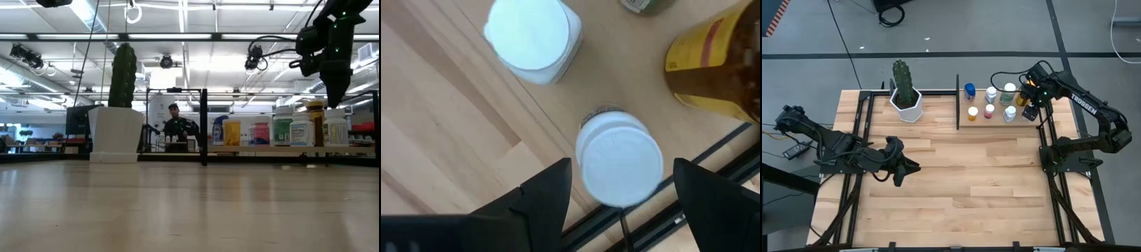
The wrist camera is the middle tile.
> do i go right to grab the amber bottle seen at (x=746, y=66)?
Yes
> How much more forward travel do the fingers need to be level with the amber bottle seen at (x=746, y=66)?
I'd say 0.4 inches.
